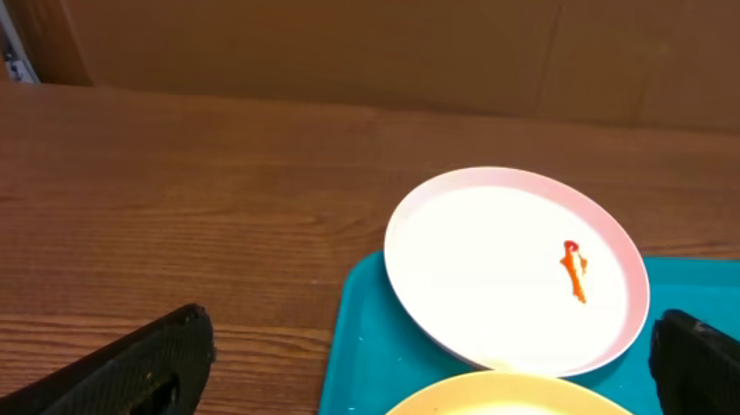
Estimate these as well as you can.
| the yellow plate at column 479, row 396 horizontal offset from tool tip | right 25 millimetres |
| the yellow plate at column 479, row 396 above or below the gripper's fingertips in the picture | below |
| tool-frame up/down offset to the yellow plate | down 145 millimetres |
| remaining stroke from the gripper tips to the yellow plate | 95 millimetres |
